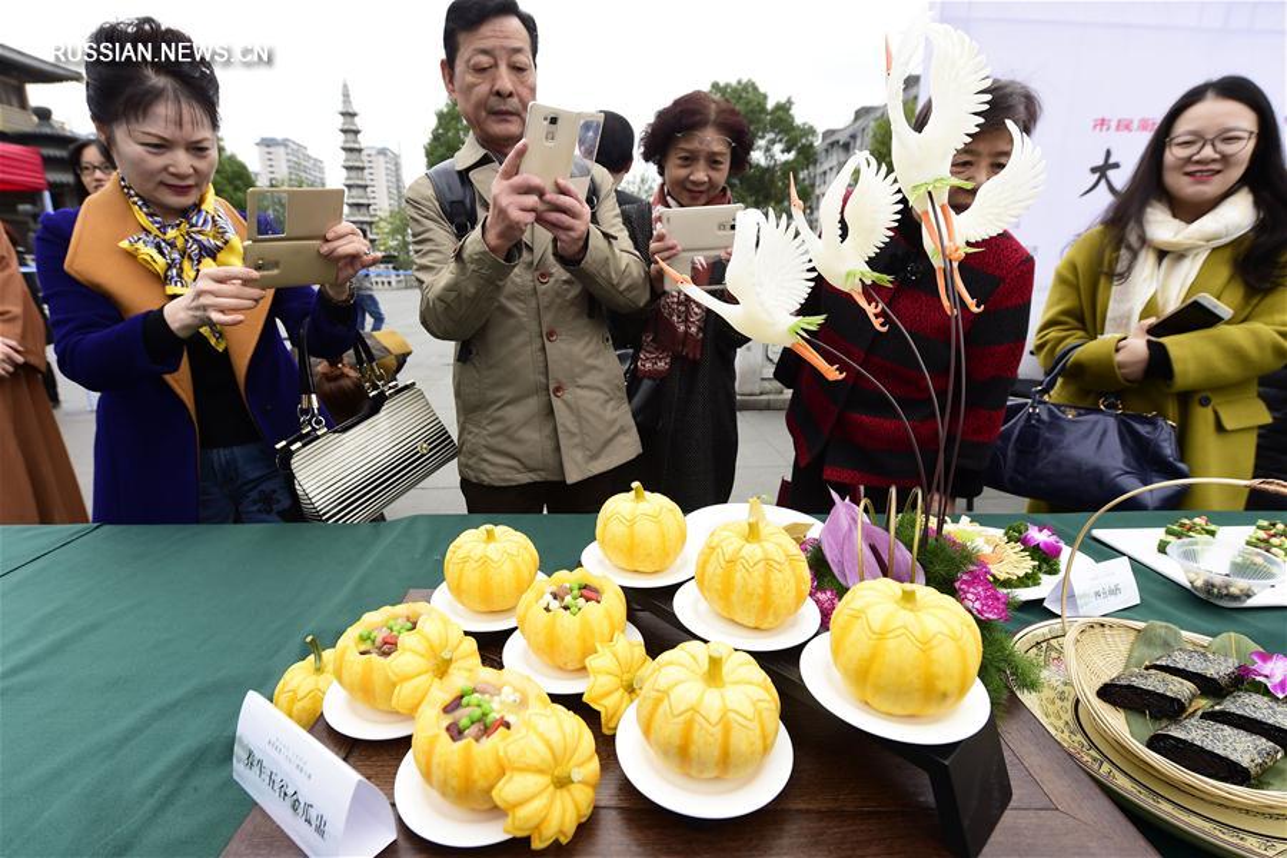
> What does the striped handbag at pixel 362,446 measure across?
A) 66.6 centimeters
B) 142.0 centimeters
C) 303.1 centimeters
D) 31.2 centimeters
D) 31.2 centimeters
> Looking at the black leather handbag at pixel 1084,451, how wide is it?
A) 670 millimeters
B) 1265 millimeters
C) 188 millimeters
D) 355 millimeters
D) 355 millimeters
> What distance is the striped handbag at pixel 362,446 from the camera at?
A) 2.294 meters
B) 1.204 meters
B) 1.204 meters
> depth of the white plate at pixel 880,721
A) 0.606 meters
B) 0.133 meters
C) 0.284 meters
A) 0.606 meters
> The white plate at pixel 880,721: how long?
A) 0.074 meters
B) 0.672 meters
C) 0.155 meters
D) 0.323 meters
C) 0.155 meters
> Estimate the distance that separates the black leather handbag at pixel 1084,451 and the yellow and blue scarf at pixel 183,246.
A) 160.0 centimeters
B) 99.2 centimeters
A) 160.0 centimeters
